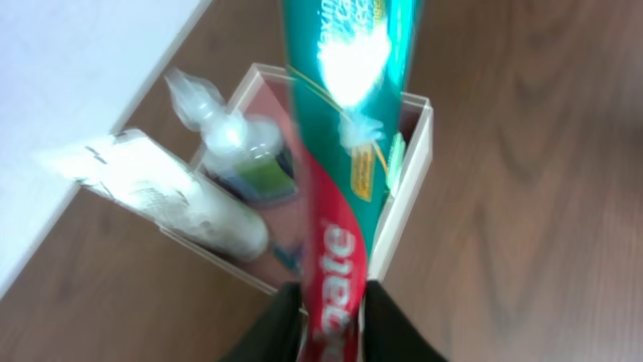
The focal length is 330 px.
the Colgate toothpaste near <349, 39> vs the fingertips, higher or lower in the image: higher
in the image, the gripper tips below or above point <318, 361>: above
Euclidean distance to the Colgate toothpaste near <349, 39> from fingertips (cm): 6.9
